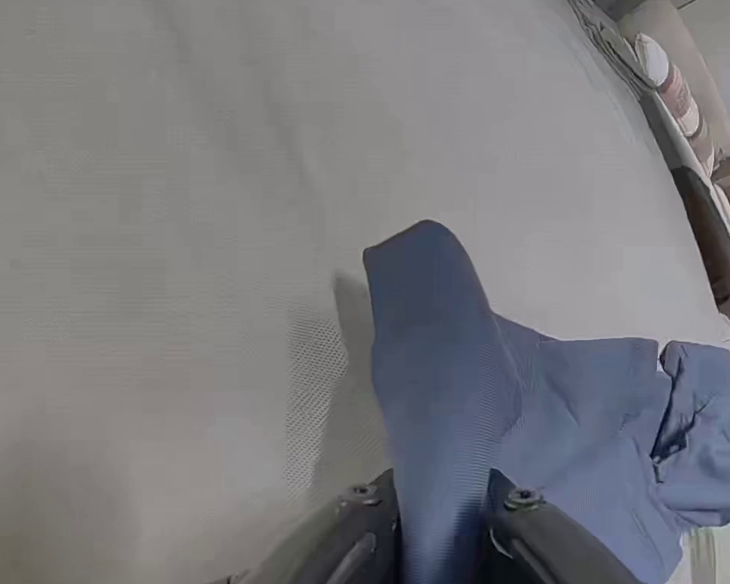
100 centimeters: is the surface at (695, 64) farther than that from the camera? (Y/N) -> Y
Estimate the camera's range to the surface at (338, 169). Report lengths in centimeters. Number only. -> 18.3
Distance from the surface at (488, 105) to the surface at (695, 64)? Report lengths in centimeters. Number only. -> 334.6
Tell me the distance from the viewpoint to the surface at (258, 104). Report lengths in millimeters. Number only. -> 168
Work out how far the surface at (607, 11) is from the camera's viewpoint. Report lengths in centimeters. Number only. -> 217.9
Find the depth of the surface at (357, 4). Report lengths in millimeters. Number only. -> 239
